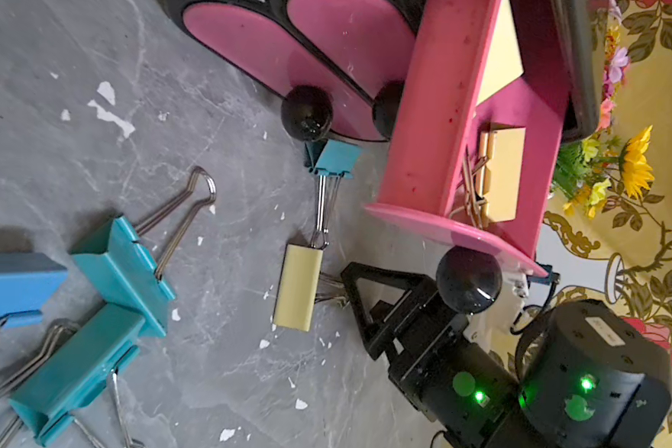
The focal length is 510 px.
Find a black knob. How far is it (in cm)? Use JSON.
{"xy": [470, 275], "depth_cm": 24.1}
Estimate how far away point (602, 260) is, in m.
0.724
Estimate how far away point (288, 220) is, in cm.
34.5
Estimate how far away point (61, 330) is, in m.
0.209
